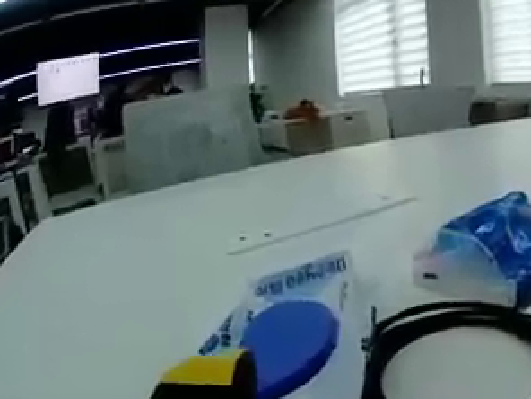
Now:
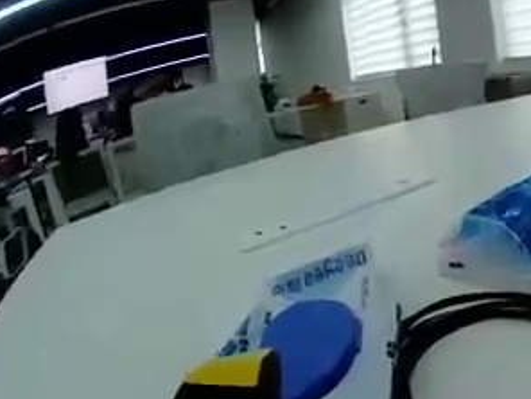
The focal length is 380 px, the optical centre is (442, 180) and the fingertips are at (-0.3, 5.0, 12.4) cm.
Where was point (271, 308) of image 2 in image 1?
[253, 307]
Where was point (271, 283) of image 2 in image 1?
[254, 284]
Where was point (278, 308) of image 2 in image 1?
[260, 307]
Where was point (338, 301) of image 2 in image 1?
[317, 302]
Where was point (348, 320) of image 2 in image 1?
[327, 320]
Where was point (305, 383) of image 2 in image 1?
[283, 374]
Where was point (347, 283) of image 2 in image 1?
[326, 286]
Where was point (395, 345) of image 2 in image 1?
[370, 341]
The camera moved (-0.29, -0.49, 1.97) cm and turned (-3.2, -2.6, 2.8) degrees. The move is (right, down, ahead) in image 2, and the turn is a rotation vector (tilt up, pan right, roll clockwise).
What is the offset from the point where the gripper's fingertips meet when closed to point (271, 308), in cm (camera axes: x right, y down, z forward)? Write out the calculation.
Match in image 1: (253, 307)
Lens distortion: too large to triangulate
Depth by eye: about 26.1 cm
Right of the camera: about -13.2 cm
Down from the camera: about 9.9 cm
Offset = (right, down, depth) - fingertips = (-13.2, 9.9, 26.1) - (-0.3, 5.0, 12.4) = (-12.9, 4.9, 13.7) cm
Between the fingers? no
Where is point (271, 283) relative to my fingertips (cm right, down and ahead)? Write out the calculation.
Match in image 1: (254, 284)
Lens distortion: too large to triangulate
Depth by eye: about 29.3 cm
Right of the camera: about -14.6 cm
Down from the camera: about 8.7 cm
Offset = (right, down, depth) - fingertips = (-14.6, 8.7, 29.3) - (-0.3, 5.0, 12.4) = (-14.3, 3.7, 16.9) cm
Between the fingers? no
